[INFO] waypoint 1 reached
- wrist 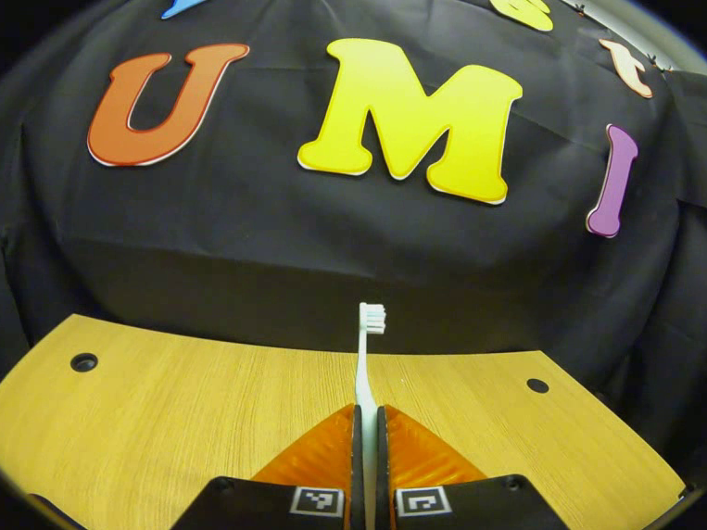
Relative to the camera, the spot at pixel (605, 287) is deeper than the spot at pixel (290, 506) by 19.6 in.
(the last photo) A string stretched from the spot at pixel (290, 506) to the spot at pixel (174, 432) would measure 13.7 in.
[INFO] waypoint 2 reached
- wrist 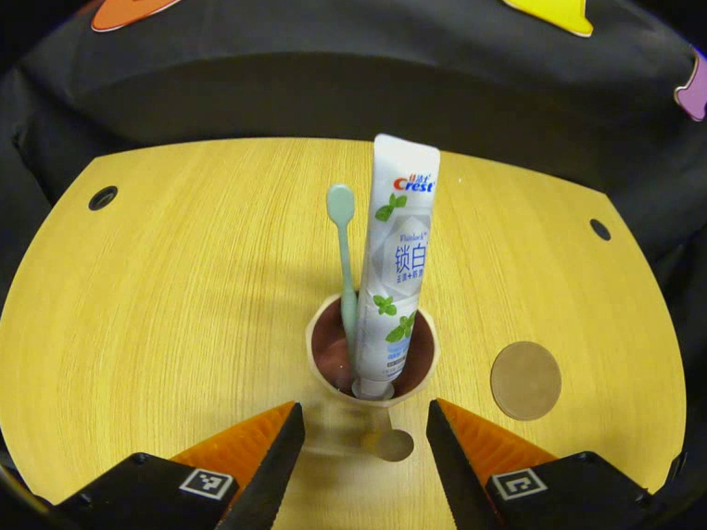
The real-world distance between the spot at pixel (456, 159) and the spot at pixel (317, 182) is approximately 9.8 in.
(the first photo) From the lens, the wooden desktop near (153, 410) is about 11.7 in away.
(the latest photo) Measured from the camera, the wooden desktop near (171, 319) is 10.4 in away.
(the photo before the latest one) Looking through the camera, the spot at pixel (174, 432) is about 10.8 in away.
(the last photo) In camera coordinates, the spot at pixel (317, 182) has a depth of 15.4 in.
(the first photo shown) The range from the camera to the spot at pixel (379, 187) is 17.3 in.
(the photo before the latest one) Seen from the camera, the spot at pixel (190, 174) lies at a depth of 15.4 in.
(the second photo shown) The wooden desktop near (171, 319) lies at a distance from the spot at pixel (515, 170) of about 23.9 in.
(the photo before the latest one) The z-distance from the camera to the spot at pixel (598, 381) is 26.9 in.
